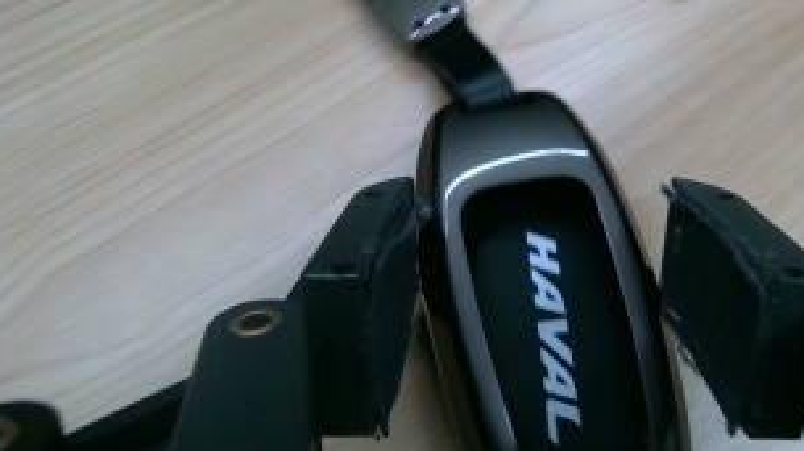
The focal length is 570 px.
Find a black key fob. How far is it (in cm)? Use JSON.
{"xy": [539, 288], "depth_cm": 9.0}
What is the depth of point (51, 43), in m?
0.137
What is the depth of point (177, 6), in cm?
14.4
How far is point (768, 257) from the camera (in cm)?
7.2
